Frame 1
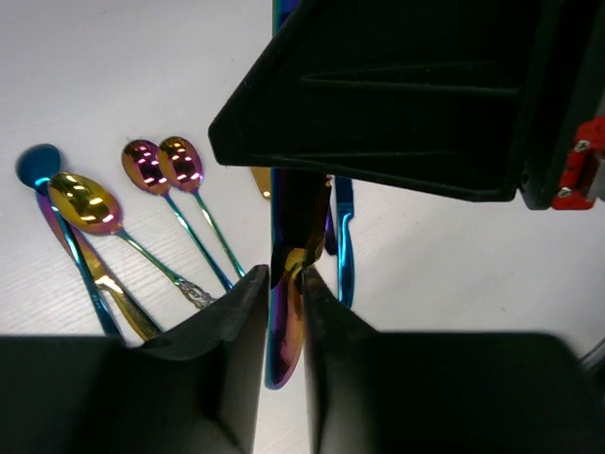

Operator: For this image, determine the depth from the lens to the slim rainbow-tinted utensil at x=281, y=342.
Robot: about 15.0 cm
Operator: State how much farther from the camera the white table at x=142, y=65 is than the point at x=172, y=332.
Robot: about 30.3 cm
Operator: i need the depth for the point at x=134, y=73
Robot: about 38.2 cm
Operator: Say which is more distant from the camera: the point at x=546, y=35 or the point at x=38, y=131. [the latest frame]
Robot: the point at x=38, y=131
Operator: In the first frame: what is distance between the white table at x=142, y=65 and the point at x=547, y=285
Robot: about 50.4 cm
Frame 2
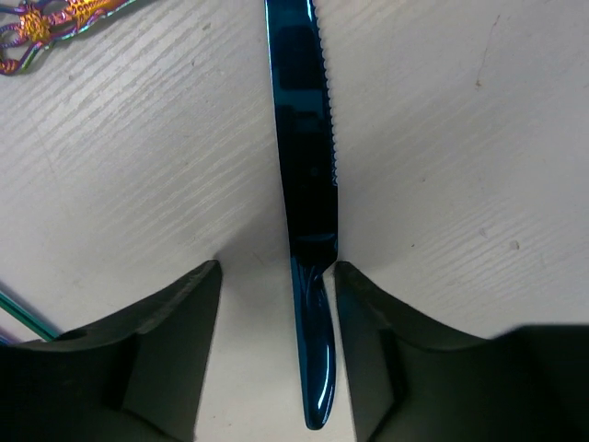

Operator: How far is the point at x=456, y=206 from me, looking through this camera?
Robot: about 13.7 cm
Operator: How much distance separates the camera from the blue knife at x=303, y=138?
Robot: about 12.4 cm
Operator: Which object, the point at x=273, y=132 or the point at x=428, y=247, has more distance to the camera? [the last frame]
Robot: the point at x=428, y=247
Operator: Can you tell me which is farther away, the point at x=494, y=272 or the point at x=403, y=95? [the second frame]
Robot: the point at x=494, y=272
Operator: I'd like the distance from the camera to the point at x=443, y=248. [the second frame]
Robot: about 14.5 cm
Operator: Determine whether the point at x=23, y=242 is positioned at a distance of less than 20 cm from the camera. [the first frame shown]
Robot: no
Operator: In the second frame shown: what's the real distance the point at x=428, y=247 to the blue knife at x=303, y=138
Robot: about 6.7 cm
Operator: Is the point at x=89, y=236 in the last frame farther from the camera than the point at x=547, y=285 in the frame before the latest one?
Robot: no
